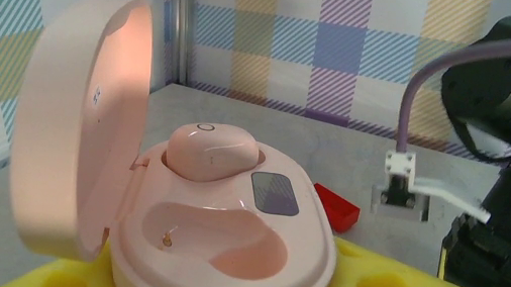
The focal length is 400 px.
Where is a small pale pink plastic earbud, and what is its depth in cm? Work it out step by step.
Location: (204, 153)
Edge pixels: (167, 152), (259, 152)
Size in the image = 259 - 167 = 92 px
Actual size ~ 2.2 cm
Distance from the camera = focal length * actual size / size in the image = 400 * 2.2 / 92 = 9.6 cm
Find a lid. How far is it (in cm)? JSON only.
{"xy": [59, 159], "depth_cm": 6.2}
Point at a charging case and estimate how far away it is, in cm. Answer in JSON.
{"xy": [222, 264], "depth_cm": 7.4}
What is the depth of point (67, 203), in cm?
6.2
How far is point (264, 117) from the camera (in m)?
0.729
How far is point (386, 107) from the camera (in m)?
0.741
